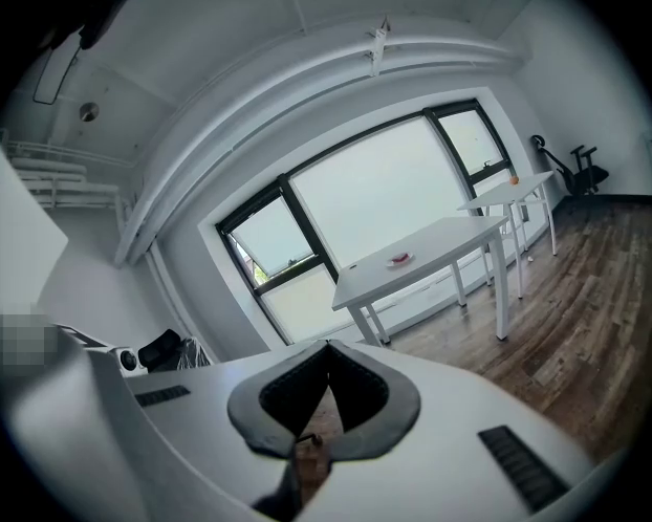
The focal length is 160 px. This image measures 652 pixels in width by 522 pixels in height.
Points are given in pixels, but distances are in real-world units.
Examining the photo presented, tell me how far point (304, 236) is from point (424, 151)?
4.706 feet

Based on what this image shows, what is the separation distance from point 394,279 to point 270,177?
1285mm

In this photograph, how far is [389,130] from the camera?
1184mm

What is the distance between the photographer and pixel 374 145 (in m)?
1.234

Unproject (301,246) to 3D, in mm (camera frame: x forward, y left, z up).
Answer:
(1485, 234, 134)

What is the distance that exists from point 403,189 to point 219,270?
1830 mm

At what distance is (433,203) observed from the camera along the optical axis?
129.7cm

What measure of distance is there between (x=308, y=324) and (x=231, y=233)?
126.7cm

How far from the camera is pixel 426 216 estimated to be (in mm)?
1327

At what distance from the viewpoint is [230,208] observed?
132.0 cm

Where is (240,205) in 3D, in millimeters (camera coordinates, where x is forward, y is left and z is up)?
(1396, 838, 539)

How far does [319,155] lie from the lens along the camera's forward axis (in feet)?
4.086

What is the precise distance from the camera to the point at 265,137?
1.023 metres

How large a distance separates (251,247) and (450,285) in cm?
203.8

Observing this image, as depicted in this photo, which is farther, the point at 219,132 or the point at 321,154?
the point at 321,154

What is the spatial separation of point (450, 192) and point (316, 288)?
5.422 ft

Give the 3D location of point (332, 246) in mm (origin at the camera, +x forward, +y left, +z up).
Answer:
(1452, -63, 131)

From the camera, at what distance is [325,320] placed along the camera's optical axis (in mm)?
1590

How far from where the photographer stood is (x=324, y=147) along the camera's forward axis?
119.1 cm

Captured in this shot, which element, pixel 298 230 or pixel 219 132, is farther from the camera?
pixel 298 230

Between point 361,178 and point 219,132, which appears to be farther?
point 361,178
